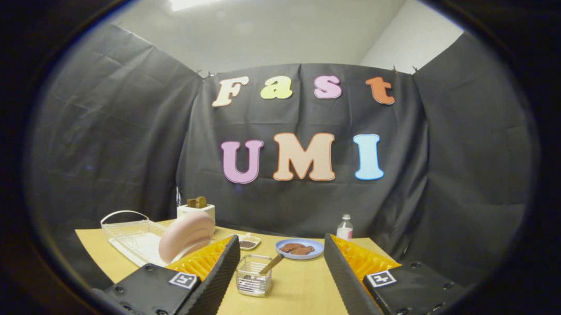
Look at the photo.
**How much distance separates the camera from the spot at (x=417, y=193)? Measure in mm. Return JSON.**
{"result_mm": 706}

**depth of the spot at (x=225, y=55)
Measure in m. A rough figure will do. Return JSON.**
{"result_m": 1.70}

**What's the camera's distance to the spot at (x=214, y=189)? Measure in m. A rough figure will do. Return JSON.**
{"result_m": 1.08}

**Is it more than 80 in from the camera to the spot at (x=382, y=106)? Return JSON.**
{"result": false}

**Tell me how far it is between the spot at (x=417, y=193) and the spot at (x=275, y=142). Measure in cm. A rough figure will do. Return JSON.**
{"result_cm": 93}

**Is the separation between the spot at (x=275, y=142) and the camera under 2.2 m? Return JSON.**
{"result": true}

